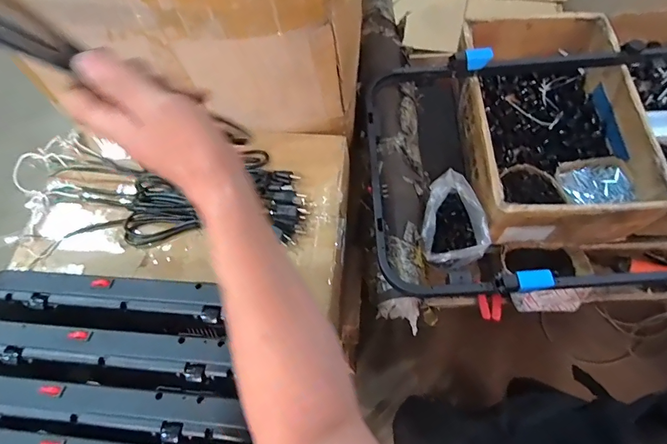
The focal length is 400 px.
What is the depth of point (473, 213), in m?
0.775
